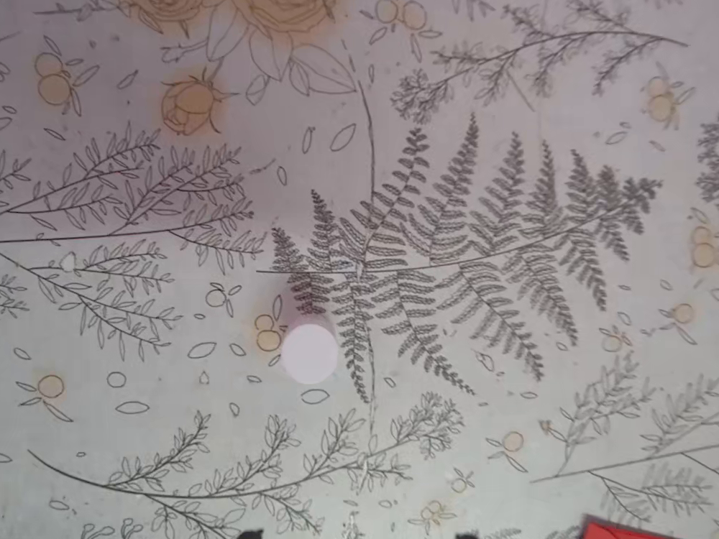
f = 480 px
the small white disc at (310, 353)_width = 2 cm
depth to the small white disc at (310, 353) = 16 cm
